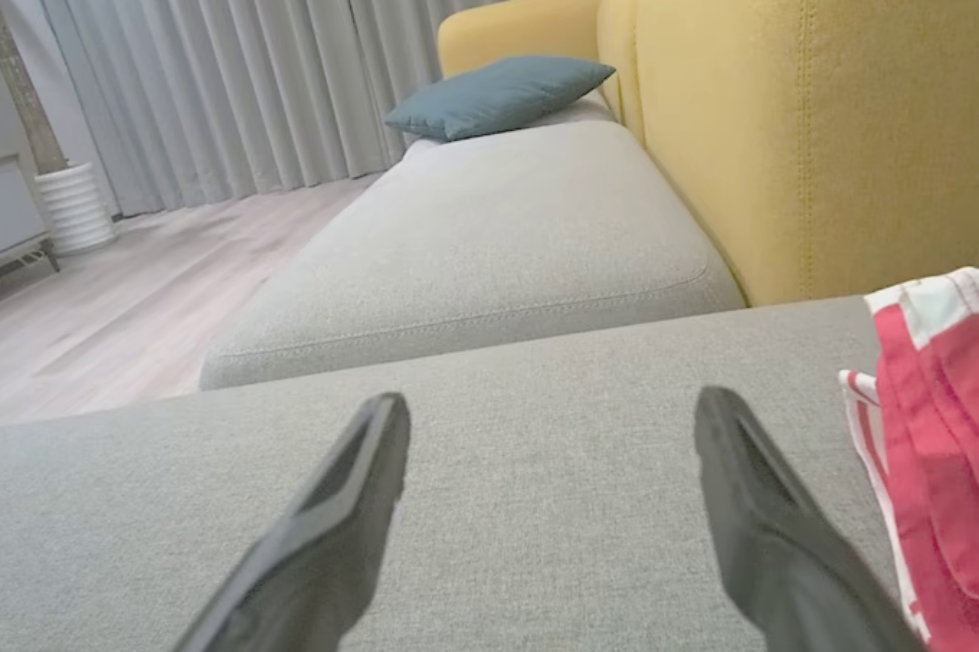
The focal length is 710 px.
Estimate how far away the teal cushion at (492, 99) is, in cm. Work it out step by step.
Physical size: about 52.7 cm
Edges: (405, 130), (598, 63)
Size in pixels = sqrt((598 - 405)^2 + (130 - 63)^2) = 204 px
Distance = focal length * physical size / size in pixels = 710 * 52.7 / 204 = 183.4 cm
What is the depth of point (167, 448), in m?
0.425
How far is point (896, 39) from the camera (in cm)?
50.9
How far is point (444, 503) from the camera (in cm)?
31.6
